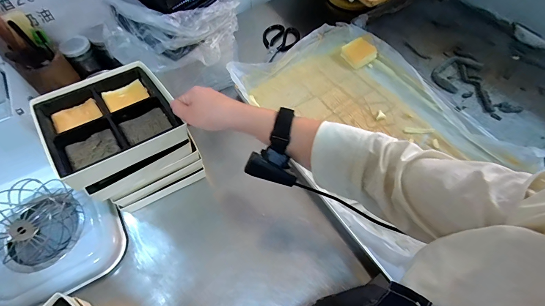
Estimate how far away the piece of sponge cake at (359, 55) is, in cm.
78.9
